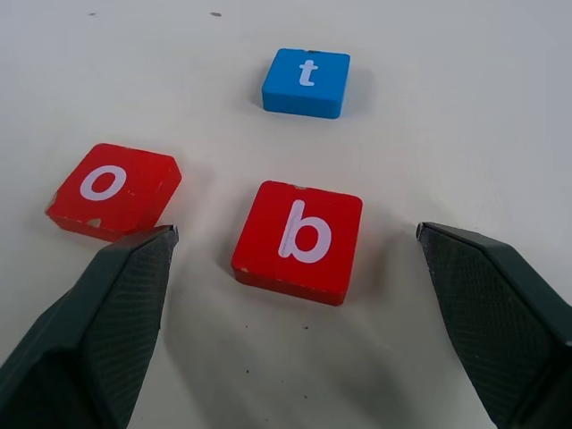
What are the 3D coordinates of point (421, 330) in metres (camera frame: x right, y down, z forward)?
(0.037, 0.030, 0.091)

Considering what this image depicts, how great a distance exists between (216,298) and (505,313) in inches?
2.68

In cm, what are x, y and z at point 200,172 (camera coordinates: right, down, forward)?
(-2.8, -1.5, 12.5)

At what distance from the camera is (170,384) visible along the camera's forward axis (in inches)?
3.36

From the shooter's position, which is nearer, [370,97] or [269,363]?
[269,363]

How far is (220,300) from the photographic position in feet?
0.319

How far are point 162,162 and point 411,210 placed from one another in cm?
8.3

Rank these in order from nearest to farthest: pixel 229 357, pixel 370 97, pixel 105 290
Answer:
pixel 105 290 → pixel 229 357 → pixel 370 97

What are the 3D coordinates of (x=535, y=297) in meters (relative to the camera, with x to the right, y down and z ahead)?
(0.045, 0.015, 0.062)

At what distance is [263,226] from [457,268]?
0.168 feet

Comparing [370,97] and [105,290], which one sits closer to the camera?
[105,290]

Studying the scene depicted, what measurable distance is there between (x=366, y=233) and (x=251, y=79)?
0.287ft

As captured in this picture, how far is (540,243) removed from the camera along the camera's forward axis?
104 mm

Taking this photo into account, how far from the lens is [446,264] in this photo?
0.088 metres

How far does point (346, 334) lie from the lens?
0.091 meters

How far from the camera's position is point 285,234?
9.9cm

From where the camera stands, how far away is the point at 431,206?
0.112 metres

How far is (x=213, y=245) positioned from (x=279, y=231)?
2.2 cm

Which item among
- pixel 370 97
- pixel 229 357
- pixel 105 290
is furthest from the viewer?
pixel 370 97

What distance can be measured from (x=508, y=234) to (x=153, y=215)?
110mm

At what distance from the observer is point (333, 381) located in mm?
85

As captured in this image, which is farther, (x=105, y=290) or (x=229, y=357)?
(x=229, y=357)

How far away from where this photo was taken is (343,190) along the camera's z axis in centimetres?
11.6
